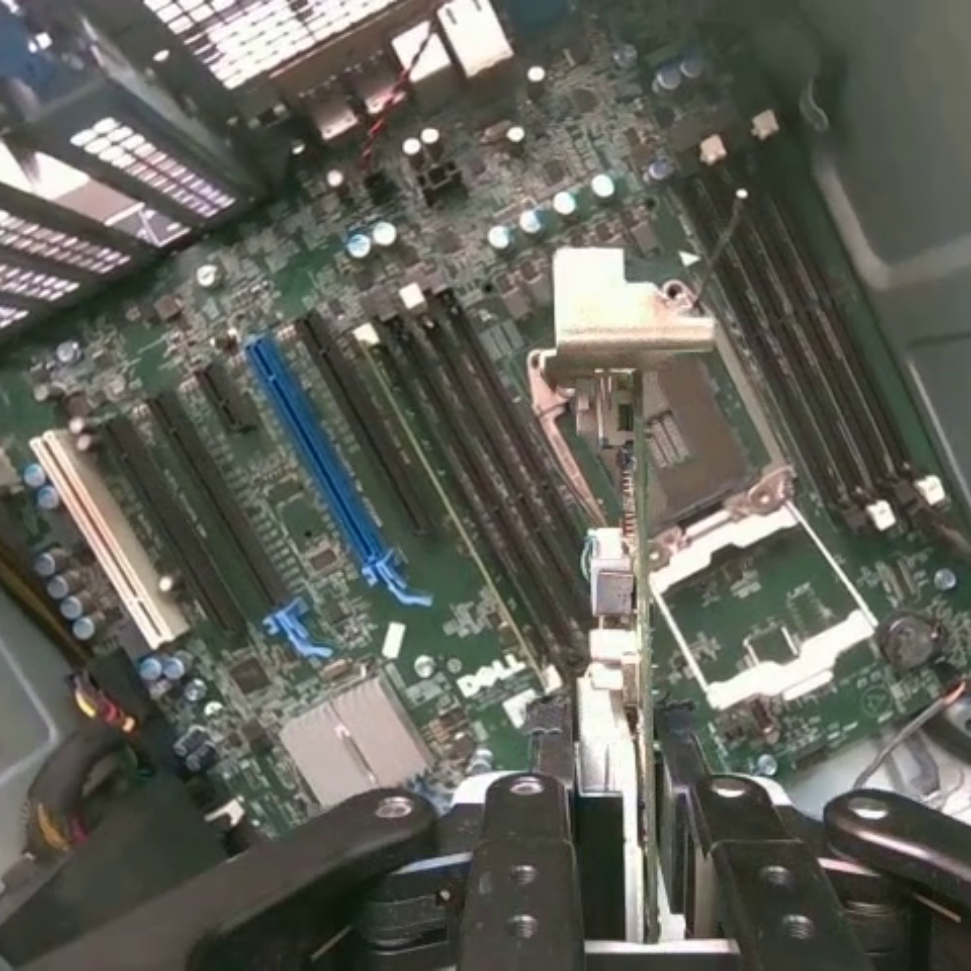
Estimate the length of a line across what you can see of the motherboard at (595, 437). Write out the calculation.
Physical size ≈ 30.9 cm
Edge pixels: (126, 652), (869, 312)
Size in pixels = √((869 − 126)² + (652 − 312)²) = 817 px
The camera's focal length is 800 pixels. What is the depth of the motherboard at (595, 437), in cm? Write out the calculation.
Depth = focal length × physical size / size in pixels = 800 × 30.9 / 817 = 30.3 cm
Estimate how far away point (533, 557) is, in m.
0.301
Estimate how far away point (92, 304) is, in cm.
28.8
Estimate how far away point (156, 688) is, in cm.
29.2
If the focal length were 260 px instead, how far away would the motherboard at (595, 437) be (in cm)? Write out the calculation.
Depth = focal length × physical size / size in pixels = 260 × 30.9 / 817 = 9.8 cm
